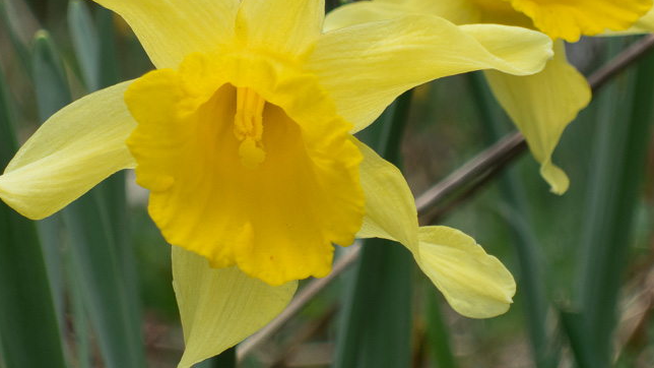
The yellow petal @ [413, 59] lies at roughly 13.8 cm from the camera.
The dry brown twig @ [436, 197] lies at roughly 19.2 cm from the camera.
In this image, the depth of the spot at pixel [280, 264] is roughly 13.4 cm.
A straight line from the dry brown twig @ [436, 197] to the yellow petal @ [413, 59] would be 6.0 cm long.
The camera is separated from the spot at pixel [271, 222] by 14.0 cm.
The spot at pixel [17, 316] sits 14.9 cm from the camera.
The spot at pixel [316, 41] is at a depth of 14.2 cm.
